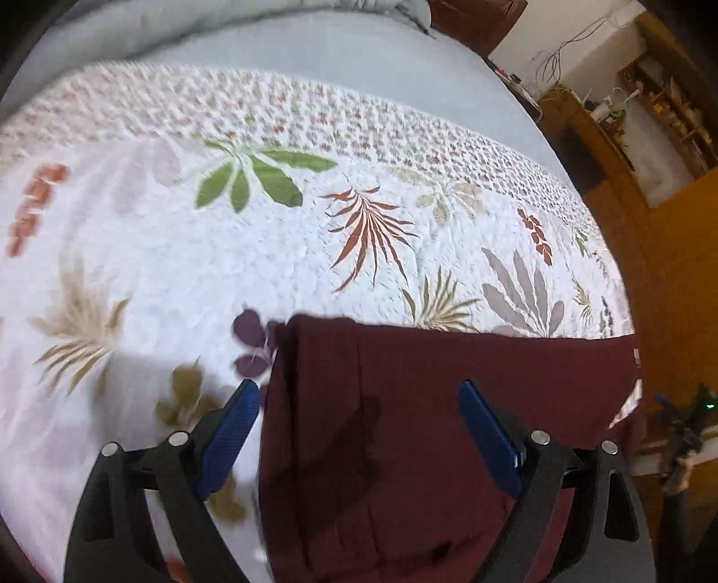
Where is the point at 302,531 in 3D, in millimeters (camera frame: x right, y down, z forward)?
(-33, 134, 120)

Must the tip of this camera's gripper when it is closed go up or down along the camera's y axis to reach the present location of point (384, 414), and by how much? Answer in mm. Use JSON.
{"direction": "down", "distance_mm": 32}

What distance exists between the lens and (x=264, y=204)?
20.0cm

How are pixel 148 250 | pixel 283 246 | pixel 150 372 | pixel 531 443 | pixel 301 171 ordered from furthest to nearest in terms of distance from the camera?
pixel 301 171 → pixel 283 246 → pixel 148 250 → pixel 150 372 → pixel 531 443

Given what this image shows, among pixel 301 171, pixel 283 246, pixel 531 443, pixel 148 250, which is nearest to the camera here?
pixel 531 443

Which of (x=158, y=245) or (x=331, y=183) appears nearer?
(x=158, y=245)

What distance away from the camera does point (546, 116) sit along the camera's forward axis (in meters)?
1.381

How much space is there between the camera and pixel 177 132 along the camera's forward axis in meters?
0.181

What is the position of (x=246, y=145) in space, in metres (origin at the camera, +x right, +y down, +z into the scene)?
(-0.105, -0.150, 0.212)

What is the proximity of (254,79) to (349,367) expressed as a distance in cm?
36.7

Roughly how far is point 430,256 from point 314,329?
14.2 centimetres

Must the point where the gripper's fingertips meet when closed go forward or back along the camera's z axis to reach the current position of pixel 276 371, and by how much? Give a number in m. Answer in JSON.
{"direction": "forward", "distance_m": 0.028}

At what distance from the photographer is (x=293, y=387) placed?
5.97 inches

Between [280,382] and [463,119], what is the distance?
1.788 ft

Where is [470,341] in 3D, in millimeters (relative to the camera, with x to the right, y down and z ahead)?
(90, 28, 207)

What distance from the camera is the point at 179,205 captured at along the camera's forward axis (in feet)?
0.542

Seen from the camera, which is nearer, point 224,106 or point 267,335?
point 267,335

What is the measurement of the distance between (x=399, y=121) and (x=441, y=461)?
0.402 metres

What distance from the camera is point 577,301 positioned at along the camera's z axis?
33.8 centimetres

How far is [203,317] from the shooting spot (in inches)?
5.93

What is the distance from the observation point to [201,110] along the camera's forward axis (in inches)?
7.91

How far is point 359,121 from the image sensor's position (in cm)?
29.1

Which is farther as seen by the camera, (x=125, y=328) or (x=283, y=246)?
(x=283, y=246)

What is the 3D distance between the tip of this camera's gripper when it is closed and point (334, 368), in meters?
0.032

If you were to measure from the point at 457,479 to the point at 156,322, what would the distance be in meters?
0.227

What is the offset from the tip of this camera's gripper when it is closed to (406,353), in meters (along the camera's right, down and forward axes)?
(0.033, -0.003, 0.051)

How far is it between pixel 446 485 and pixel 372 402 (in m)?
0.086
